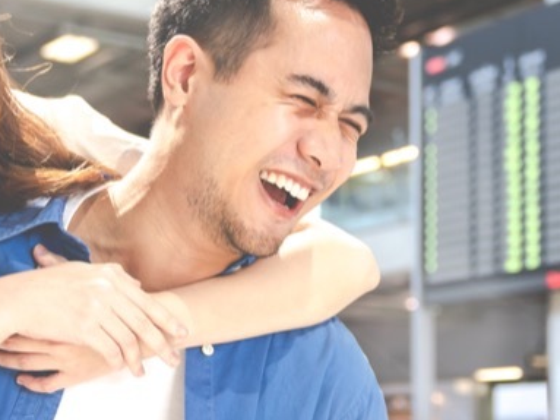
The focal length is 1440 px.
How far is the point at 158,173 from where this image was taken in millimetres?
1526

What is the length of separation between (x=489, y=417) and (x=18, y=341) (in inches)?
368

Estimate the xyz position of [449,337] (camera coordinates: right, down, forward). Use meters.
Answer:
(1.22, 0.91, 10.31)

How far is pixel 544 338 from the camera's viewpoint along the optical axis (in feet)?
31.9

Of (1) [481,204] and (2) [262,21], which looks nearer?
(2) [262,21]

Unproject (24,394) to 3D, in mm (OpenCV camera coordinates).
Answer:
(-244, 176, 1386)

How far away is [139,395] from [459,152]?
8492mm

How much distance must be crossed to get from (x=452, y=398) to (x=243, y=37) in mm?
9392

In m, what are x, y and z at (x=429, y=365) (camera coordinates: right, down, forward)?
(1.08, 1.12, 10.37)

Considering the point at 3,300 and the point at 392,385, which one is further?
the point at 392,385

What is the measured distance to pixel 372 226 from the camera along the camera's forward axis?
33.3 feet

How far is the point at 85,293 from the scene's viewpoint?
131cm

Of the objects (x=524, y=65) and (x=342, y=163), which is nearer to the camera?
(x=342, y=163)

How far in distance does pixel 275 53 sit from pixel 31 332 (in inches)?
14.2

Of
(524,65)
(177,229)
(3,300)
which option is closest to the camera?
(3,300)

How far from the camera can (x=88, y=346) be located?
52.5 inches

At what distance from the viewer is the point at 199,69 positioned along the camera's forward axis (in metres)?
1.49

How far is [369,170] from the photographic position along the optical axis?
30.8ft

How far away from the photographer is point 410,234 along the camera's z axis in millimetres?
10067

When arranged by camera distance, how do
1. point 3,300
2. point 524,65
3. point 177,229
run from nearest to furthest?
point 3,300
point 177,229
point 524,65

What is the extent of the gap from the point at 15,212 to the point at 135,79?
12.7ft

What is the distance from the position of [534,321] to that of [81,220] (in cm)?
838

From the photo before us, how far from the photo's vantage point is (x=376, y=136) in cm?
910
